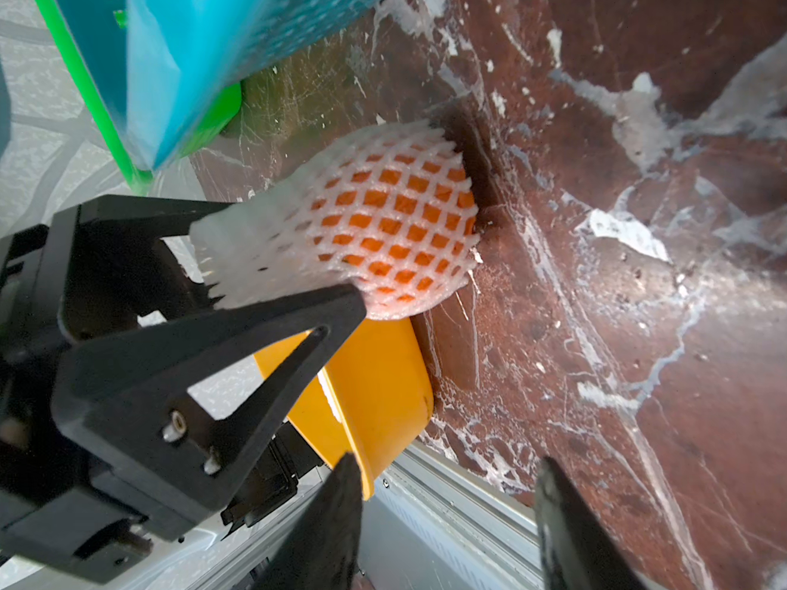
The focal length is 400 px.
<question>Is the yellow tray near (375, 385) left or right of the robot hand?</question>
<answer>Left.</answer>
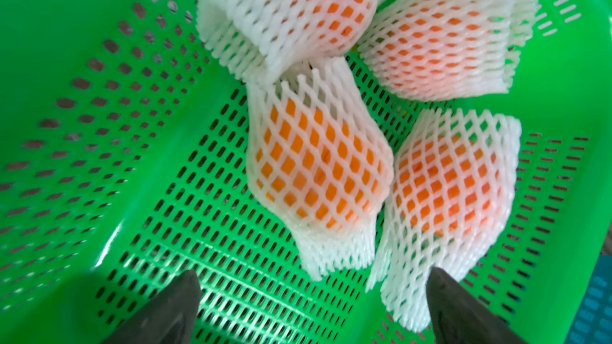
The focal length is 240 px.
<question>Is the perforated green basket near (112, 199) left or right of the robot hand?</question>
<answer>Left.</answer>
